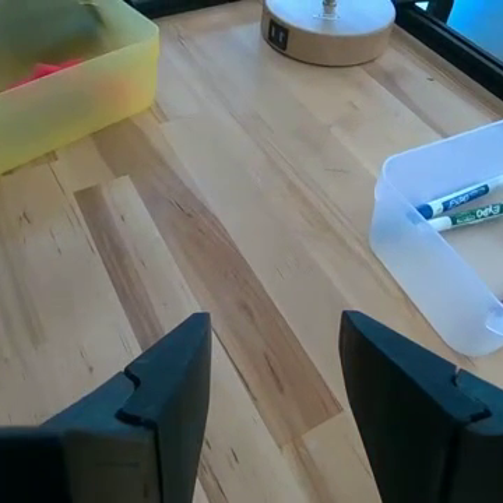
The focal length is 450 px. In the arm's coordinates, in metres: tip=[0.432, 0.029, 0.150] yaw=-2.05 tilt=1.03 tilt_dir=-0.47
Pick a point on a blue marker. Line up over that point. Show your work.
Blue marker: pixel (442, 204)
Where the gripper would land: (266, 476)
Error right in the picture ≈ 0.138 m
Error up in the picture ≈ 0.182 m
Picture right, in the arm's axes = (cos(yaw), sin(yaw)) = (cos(-2.05), sin(-2.05)) = (-0.461, -0.887)
Picture up, in the arm's axes = (-sin(yaw), cos(yaw)) = (0.887, -0.461)
Move = error right * picture right + error up * picture up = 0.138 * (-0.461, -0.887) + 0.182 * (0.887, -0.461) = (0.098, -0.206) m
Goal = tip + move = (0.432, 0.029) + (0.098, -0.206) = (0.530, -0.177) m
Length of the move = sqrt(0.098^2 + (-0.206)^2) = 0.228 m
Lined up to begin with (within 0.02 m)? 0.228 >= 0.02, so no
